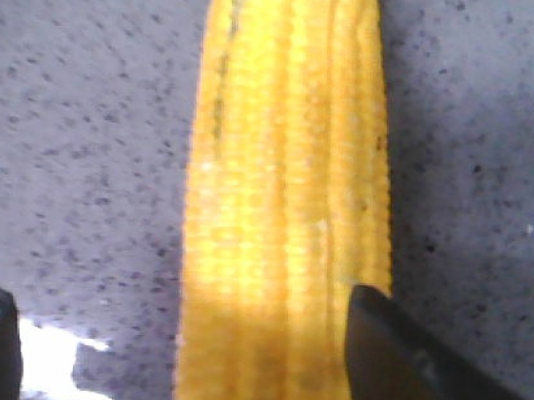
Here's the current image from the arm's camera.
Please find the distance between the corn and the gripper's fingertips. Round it.
Answer:
Around 4 centimetres.
